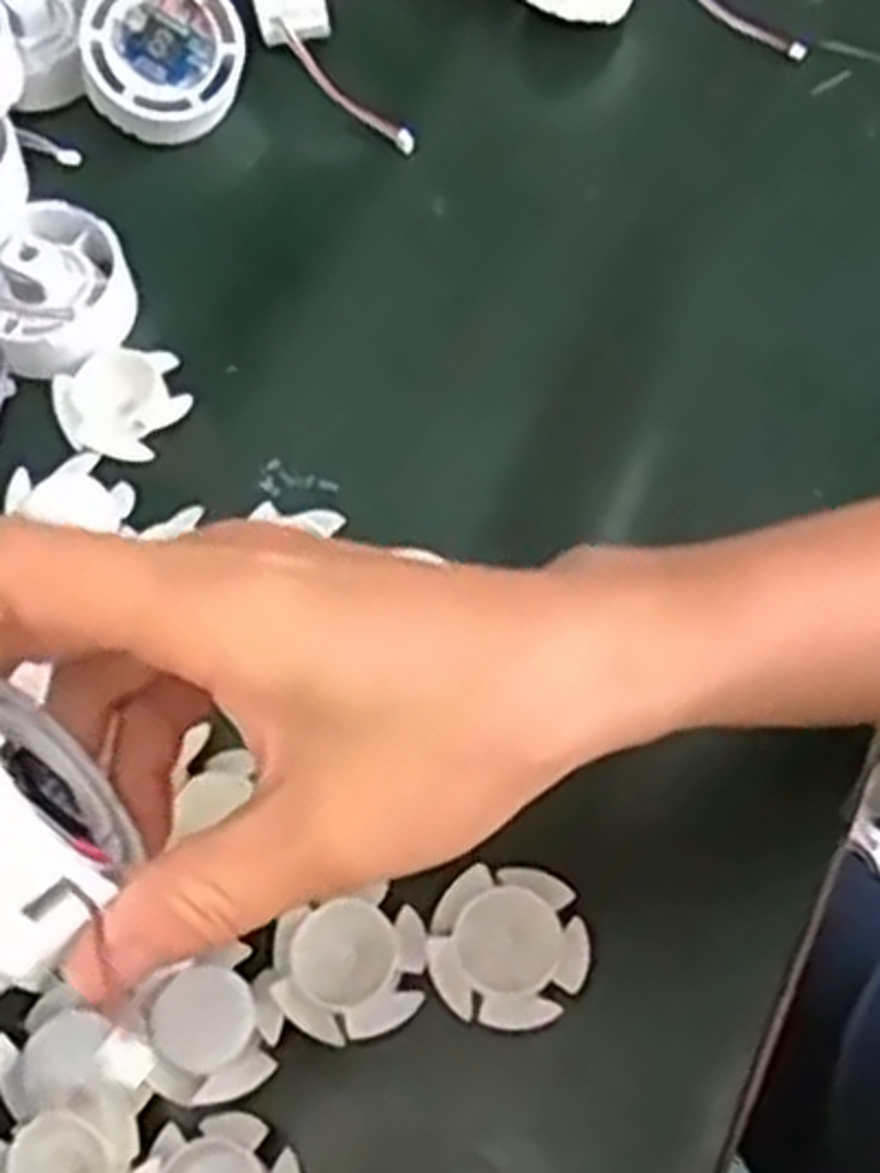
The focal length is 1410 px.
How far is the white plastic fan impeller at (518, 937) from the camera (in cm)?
36.6
